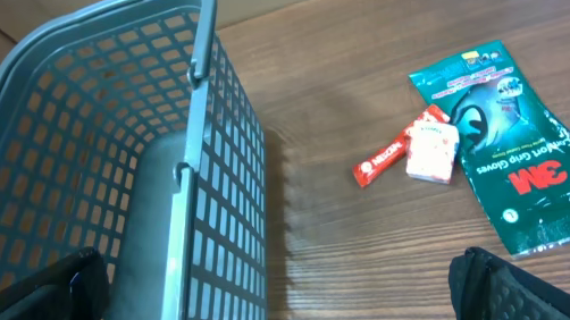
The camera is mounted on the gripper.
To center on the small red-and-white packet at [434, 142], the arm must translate right.
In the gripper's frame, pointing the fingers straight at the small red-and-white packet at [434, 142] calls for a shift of 8 inches right and 6 inches down.
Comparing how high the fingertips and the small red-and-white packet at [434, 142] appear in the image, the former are lower.
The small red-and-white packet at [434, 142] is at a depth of 19 inches.
